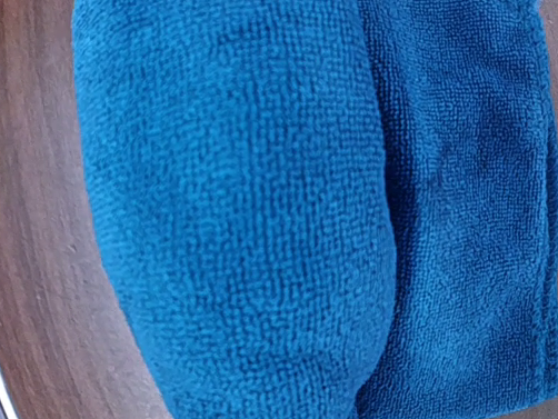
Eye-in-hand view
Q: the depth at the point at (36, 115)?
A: 115 millimetres.
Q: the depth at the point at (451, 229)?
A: 92 millimetres.
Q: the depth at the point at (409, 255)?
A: 92 millimetres.
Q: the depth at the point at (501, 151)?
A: 89 millimetres.
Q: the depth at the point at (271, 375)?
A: 50 millimetres.
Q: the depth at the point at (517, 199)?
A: 89 millimetres.
